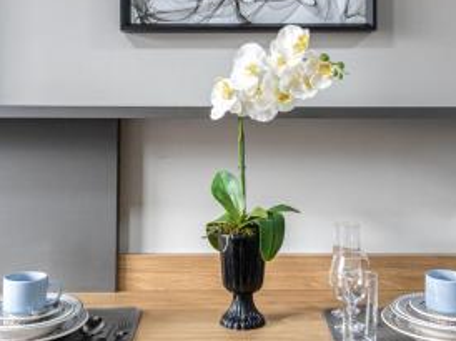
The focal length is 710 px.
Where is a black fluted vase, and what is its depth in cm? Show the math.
Position in the image: (242, 280)
Edge pixels: (240, 237), (243, 328)
Apparent span = √((243 - 240)² + (328 - 237)²) = 91 px
Physical span ≈ 18.0 cm
Depth = focal length × physical span / apparent span = 710 × 18.0 / 91 = 140.4 cm
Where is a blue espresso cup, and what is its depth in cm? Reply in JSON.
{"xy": [450, 291], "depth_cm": 133.3}
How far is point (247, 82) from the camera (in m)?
1.289
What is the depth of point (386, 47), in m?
1.681
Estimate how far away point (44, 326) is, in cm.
131.3
